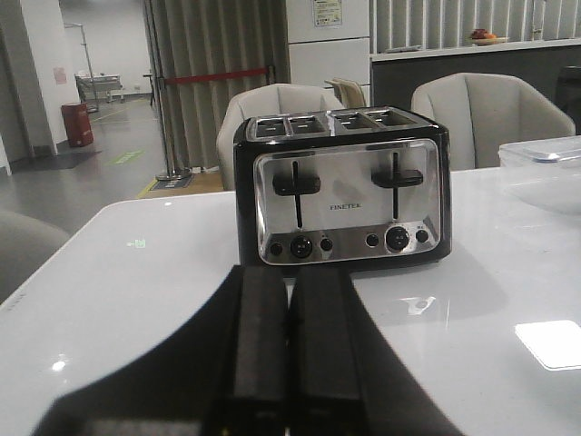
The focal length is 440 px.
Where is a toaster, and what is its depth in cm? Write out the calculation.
Position in the image: (346, 186)
Opposite edges: (236, 195), (448, 184)
Span in pixels = sqrt((448 - 236)^2 + (195 - 184)^2) = 212 px
Real span: about 24.6 cm
Depth = focal length * real span / span in pixels = 440 * 24.6 / 212 = 51.1 cm
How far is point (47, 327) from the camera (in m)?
0.49
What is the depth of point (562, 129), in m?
1.28
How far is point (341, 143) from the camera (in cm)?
49.7
